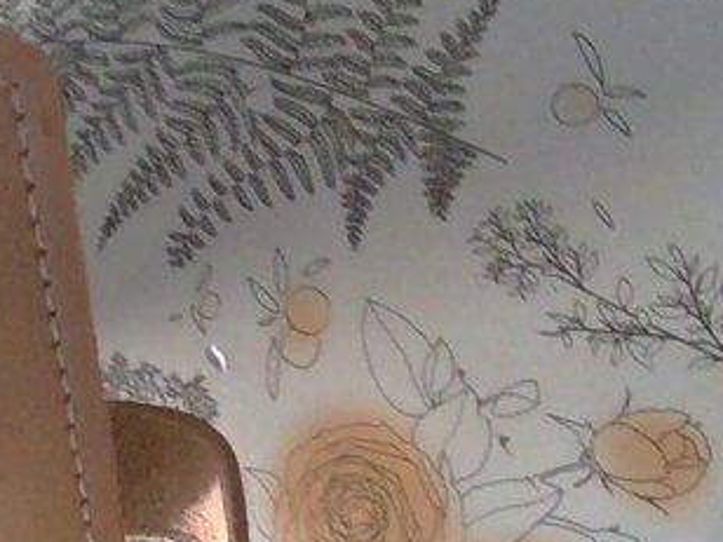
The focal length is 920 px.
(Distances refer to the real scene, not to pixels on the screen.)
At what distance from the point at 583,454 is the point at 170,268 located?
99 mm

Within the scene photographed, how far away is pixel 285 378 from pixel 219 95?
0.220 ft

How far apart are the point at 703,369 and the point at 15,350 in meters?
0.125

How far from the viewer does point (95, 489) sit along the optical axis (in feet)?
0.286

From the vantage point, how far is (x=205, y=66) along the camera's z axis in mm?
213

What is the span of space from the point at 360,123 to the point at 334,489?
0.077 metres

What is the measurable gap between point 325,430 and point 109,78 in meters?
0.103

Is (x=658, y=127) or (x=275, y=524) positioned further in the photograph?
(x=275, y=524)

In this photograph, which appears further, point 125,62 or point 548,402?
point 125,62

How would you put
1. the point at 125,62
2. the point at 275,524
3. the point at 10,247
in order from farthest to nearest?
1. the point at 125,62
2. the point at 275,524
3. the point at 10,247

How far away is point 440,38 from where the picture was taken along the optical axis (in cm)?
19.1

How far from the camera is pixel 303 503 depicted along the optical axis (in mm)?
192

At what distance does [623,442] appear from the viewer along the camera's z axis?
16.9 cm

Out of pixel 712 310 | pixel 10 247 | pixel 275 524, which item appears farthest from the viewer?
pixel 275 524

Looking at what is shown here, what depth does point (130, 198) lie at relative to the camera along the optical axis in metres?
0.217

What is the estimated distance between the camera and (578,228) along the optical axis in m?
0.177

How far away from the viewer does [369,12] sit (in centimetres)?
19.8

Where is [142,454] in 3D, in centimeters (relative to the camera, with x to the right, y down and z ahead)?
(-2.5, 2.1, 10.1)

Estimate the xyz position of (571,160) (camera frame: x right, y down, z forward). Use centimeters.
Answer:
(3.8, -2.0, 17.8)

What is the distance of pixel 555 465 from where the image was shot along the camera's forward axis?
173 millimetres

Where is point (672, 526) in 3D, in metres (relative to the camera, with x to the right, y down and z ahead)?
(0.054, 0.045, 0.165)

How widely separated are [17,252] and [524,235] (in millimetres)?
120

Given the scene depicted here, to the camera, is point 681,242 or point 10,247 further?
point 681,242
